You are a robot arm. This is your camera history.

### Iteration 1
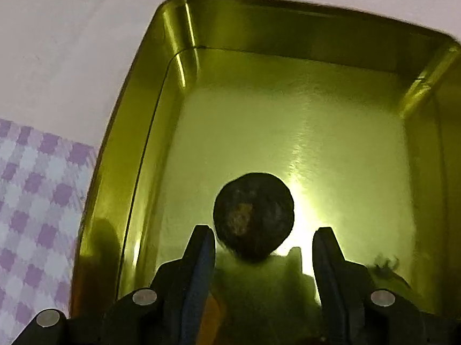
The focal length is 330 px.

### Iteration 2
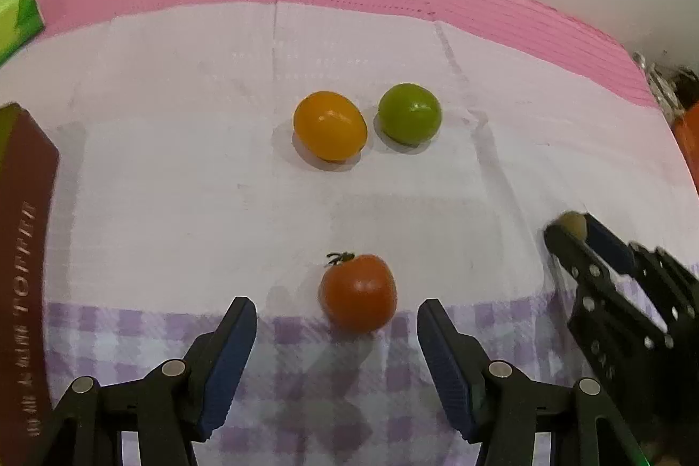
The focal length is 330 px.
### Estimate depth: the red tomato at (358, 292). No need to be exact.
It's about 12 cm away.

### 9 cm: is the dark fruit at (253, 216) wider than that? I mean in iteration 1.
No

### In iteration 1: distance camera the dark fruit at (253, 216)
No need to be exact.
That's 14 cm.

